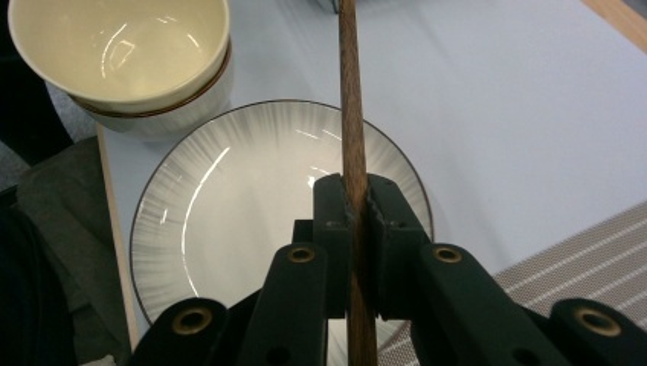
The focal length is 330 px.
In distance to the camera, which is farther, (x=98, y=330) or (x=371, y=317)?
(x=98, y=330)

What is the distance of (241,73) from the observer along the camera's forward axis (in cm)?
30.7

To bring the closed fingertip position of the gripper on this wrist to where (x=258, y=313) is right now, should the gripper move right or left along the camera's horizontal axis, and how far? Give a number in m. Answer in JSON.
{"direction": "left", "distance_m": 0.019}

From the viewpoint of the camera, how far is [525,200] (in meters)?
0.254

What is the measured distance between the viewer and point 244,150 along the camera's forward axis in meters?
0.245

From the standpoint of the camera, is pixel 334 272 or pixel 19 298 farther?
pixel 19 298

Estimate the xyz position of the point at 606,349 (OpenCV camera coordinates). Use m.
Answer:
(0.042, 0.025, 0.049)

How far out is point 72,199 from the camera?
338 mm

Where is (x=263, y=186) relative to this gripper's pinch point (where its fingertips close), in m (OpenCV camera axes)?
(-0.052, -0.003, 0.127)

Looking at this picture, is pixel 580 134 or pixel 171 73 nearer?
pixel 171 73

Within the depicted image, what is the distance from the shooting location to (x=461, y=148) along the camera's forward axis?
274 mm

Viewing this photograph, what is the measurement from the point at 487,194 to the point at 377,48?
6.83 inches

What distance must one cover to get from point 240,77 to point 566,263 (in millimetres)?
302

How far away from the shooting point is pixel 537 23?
34.6 centimetres

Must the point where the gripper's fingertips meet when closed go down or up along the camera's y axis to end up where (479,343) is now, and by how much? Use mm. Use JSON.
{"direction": "down", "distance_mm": 17}

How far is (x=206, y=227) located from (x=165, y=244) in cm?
2.7

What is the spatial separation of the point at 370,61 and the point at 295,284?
292mm

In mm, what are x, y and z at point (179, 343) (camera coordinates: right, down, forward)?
(-22, 25, 51)

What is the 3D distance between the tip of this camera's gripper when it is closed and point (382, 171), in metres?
0.126

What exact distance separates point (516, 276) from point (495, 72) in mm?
193

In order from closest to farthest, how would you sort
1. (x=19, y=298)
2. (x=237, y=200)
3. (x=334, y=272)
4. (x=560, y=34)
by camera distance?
(x=334, y=272) → (x=237, y=200) → (x=19, y=298) → (x=560, y=34)

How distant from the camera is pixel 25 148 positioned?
0.441 m

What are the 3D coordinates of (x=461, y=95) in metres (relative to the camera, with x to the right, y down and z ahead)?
(0.126, -0.079, 0.300)

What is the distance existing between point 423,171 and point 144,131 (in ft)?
0.673

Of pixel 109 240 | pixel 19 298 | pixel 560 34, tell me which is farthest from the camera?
pixel 560 34

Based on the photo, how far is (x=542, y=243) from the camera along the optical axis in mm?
239

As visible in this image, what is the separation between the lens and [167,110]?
20.7cm
